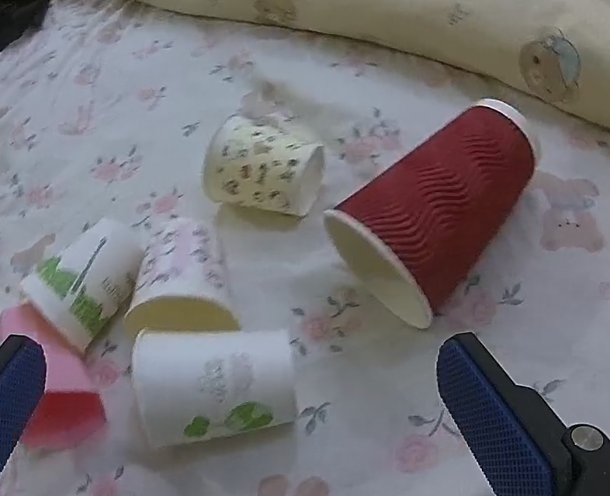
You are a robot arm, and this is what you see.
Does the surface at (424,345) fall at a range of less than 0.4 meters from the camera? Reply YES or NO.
YES
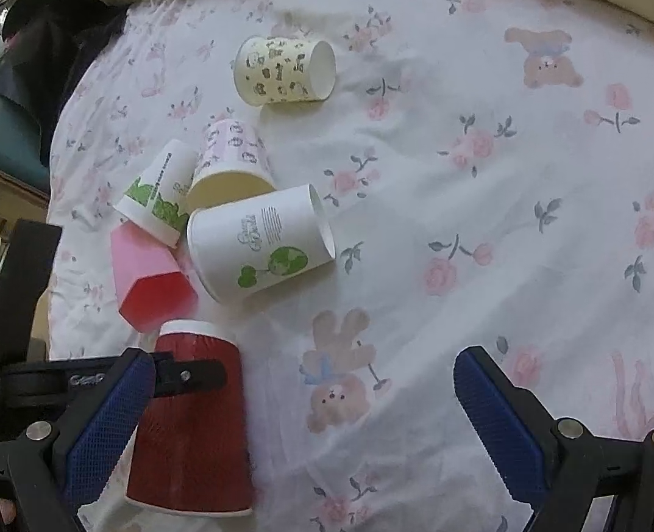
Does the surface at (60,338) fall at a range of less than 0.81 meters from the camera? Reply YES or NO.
YES
